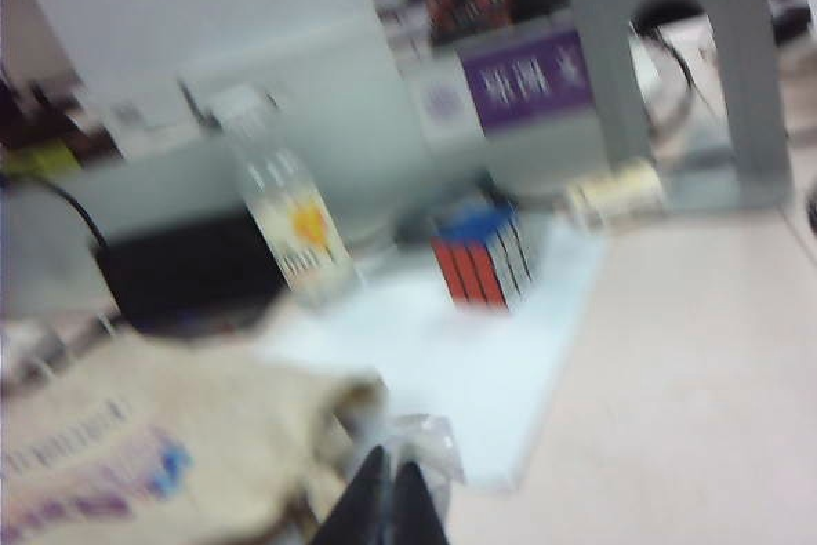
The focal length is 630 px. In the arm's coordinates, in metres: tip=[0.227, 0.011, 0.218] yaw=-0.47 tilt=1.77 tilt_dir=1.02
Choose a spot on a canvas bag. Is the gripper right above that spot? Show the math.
Canvas bag: pixel (126, 464)
Going straight down, the gripper lands: below the image
Gap right in the image ≈ -0.295 m
Gap up in the image ≈ 0.287 m
Image right, in the arm's axes = (cos(yaw), sin(yaw)) = (cos(-0.47), sin(-0.47)) = (0.892, -0.453)
Image up, in the arm's axes = (-sin(yaw), cos(yaw)) = (0.453, 0.892)
Move = gap right · image right + gap up · image up = -0.295 · (0.892, -0.453) + 0.287 · (0.453, 0.892) = (-0.133, 0.390) m
Goal = tip + move = (0.227, 0.011) + (-0.133, 0.390) = (0.094, 0.401) m
Length of the move = √((-0.133)² + 0.390²) = 0.412 m
Lined up (within 0.02 m)? 0.412 ≥ 0.02, so no
